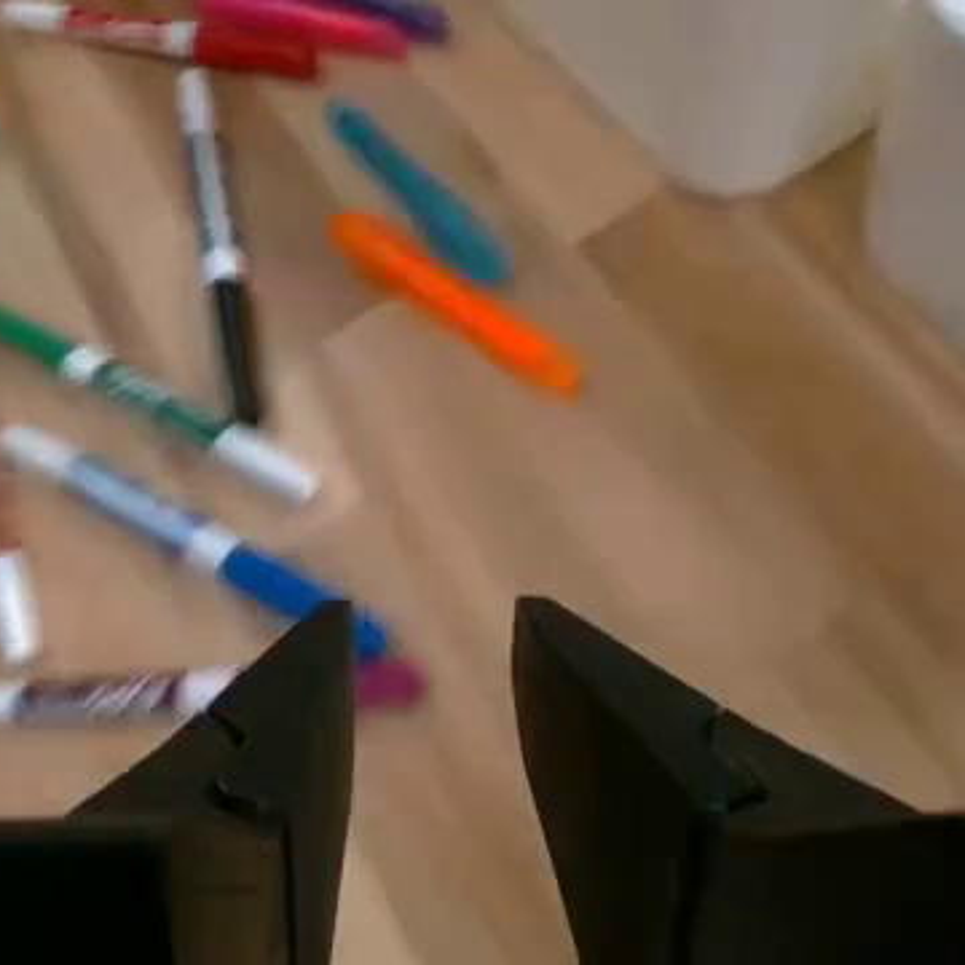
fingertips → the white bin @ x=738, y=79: 15.3 centimeters
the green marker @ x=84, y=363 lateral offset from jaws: left by 9.4 centimeters
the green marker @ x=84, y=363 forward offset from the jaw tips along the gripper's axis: 16.4 centimeters
